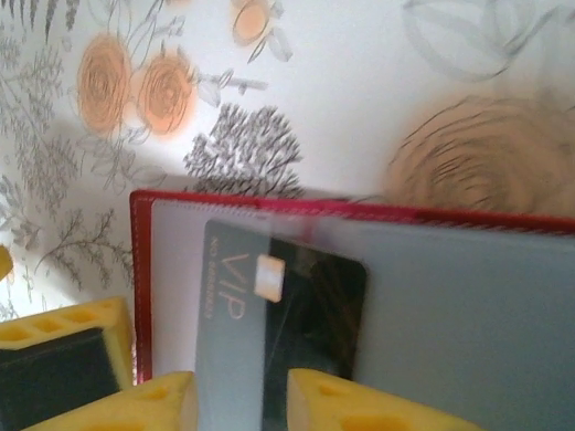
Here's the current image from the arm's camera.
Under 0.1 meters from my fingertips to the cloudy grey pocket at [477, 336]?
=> Yes.
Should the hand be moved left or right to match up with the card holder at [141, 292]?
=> Left.
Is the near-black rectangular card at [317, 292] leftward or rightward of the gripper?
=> Right.
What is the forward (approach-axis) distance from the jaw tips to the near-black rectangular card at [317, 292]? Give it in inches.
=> About 0.8 inches.
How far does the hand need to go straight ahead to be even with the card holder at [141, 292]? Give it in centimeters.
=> About 6.7 centimeters.
